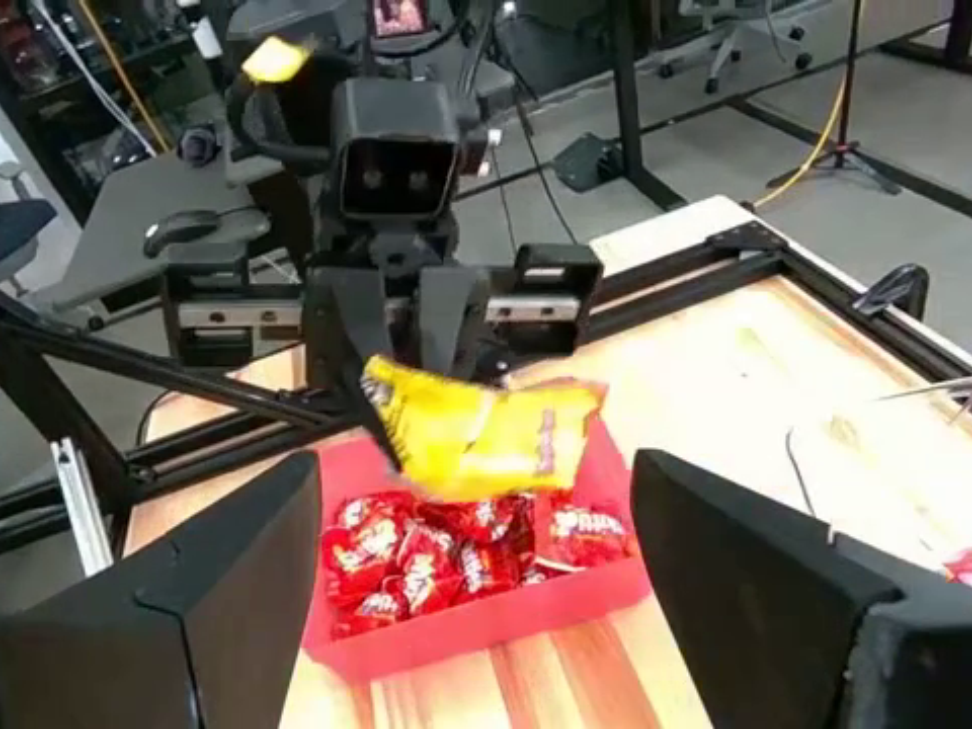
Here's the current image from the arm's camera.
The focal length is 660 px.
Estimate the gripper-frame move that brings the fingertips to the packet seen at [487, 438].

Right: 0.3 inches, down: 1.2 inches and forward: 2.9 inches

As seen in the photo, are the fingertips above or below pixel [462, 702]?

Above

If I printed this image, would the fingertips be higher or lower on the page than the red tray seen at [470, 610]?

Higher

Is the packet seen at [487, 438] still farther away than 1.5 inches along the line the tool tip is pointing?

Yes

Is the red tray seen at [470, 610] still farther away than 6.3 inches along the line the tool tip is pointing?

Yes

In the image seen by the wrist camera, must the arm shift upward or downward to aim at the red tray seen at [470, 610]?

Down

